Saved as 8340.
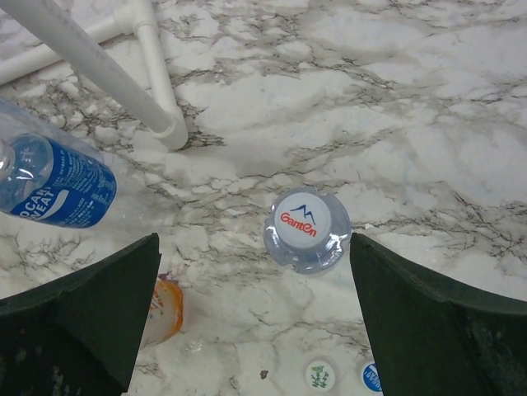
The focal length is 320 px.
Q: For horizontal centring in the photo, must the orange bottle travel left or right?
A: Right.
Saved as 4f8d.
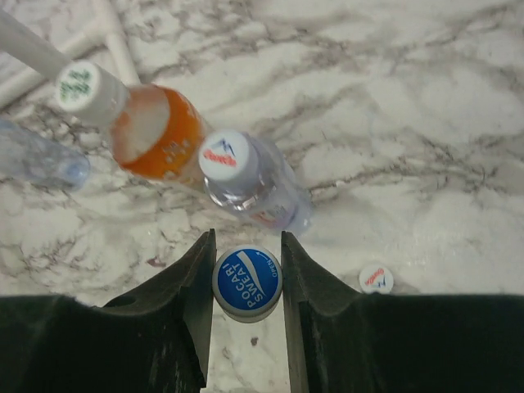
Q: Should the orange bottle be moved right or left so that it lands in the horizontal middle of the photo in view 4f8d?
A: Right.
